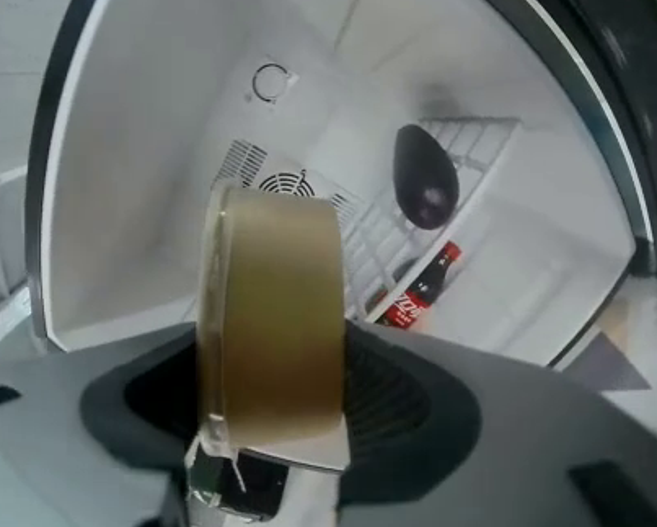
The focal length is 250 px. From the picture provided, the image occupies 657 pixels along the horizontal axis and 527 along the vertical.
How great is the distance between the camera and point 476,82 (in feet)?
0.396

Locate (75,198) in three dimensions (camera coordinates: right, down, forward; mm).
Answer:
(-170, -35, 109)

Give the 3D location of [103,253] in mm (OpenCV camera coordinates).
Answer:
(-218, 2, 183)

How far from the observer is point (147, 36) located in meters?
0.081

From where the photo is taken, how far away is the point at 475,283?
313 millimetres

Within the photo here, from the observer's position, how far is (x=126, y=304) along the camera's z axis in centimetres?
23.8

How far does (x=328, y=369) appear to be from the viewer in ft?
0.338

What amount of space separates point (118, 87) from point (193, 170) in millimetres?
193

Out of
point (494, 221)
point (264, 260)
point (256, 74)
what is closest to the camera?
point (264, 260)

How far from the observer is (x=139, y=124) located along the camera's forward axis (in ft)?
0.432

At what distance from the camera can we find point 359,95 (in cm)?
24.7

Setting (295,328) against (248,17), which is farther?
(248,17)

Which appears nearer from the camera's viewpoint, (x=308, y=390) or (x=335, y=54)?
(x=308, y=390)

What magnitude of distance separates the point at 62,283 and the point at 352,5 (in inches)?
11.96

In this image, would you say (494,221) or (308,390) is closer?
(308,390)

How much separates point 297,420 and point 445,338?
10.91 inches

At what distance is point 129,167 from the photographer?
15.2 cm

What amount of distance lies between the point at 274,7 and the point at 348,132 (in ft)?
0.536

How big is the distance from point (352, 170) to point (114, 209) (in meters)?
0.269

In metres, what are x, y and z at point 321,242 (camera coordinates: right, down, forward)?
(-0.003, -0.008, 0.101)

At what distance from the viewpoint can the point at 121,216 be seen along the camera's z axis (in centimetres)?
18.1

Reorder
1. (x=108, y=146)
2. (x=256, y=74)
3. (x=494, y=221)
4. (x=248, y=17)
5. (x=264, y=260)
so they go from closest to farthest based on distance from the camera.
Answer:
(x=264, y=260), (x=108, y=146), (x=248, y=17), (x=256, y=74), (x=494, y=221)

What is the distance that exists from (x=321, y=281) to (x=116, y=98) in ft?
0.538
